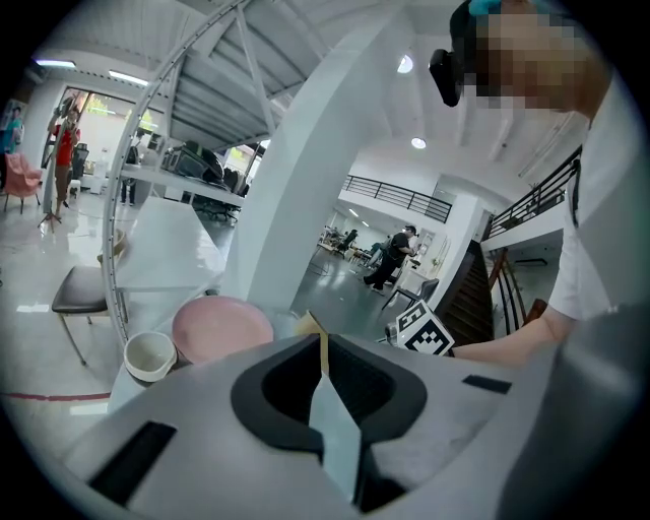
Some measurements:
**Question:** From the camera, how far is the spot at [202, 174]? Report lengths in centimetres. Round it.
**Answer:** 79 centimetres

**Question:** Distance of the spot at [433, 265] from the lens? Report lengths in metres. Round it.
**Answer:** 2.25 metres

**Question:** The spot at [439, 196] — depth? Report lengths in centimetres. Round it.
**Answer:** 451 centimetres

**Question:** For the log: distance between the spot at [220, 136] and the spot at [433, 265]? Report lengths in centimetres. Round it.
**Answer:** 313 centimetres

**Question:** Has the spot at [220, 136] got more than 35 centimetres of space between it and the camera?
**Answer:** yes

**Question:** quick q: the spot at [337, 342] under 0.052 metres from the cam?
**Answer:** no

